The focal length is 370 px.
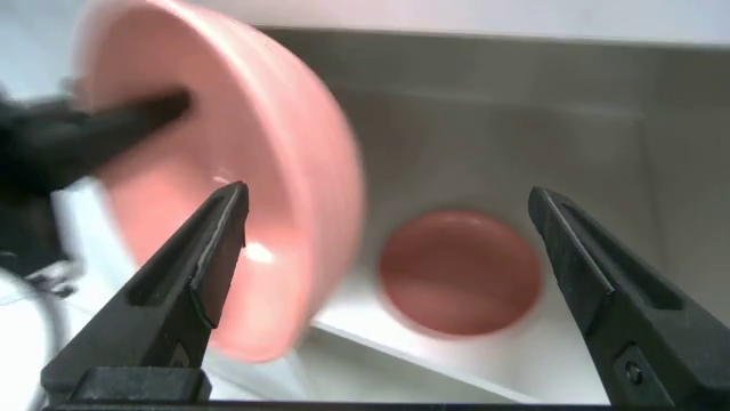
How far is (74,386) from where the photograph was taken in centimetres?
6.1

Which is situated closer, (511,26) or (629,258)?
(629,258)

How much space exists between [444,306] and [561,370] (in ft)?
0.41

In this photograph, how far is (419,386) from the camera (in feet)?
1.19

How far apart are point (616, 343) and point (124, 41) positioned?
253mm

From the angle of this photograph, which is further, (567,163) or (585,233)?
(567,163)

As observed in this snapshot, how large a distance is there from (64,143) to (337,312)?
0.31 meters

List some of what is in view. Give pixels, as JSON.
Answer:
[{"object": "held bowl", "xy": [285, 148]}]

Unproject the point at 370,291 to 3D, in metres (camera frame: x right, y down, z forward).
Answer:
(0.007, 0.102, 0.444)

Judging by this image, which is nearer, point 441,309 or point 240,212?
point 240,212

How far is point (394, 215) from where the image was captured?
21.30 inches

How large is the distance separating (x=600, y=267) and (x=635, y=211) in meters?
0.53

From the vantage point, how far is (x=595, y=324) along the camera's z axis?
92 mm

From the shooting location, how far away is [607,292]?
8.5cm

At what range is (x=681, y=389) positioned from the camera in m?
0.07

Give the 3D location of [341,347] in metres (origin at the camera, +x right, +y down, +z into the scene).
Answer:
(-0.024, 0.150, 0.395)

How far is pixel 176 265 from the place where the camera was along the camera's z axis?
0.300ft

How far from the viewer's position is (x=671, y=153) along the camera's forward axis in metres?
0.48
